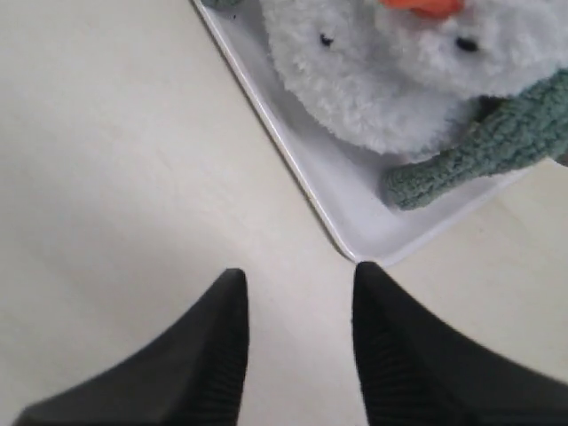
Is the tray at [355, 213] out past 22 cm from the camera?
=> Yes.
What is the direct line distance between the tray at [355, 213] and the surface at [153, 308]? Answer in centimeters.
=> 14 cm.
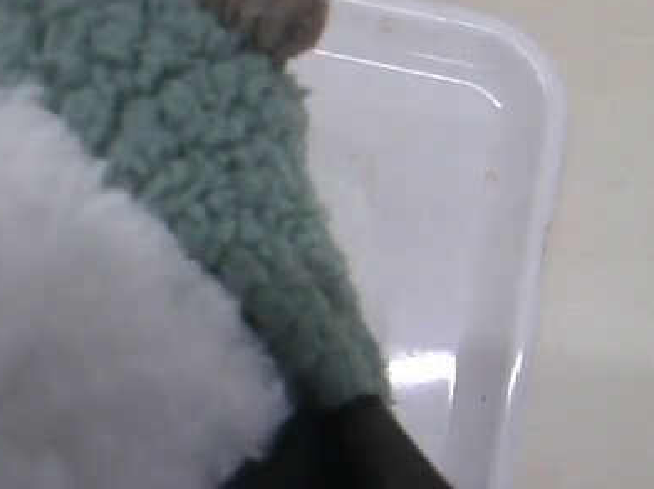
Is the surface at [415, 352] out past 40 cm from the camera?
=> No.
What is the direct line distance between the surface at [443, 44] and the surface at [468, 399]? Answer in centimeters.
=> 11 cm.
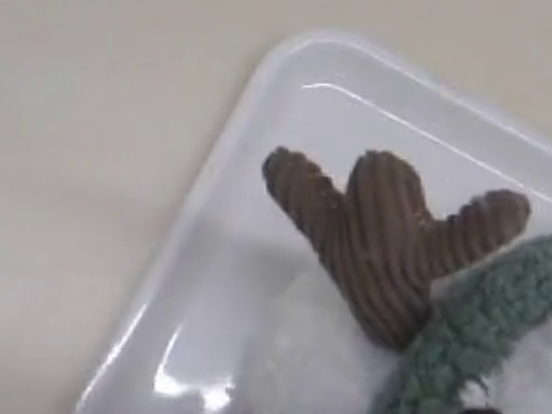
Is the surface at [57, 327] out past 60 cm from the camera?
=> No.
What is the direct line distance between the surface at [220, 361] and the surface at [224, 287]? Answer in centimeters.
=> 3 cm.
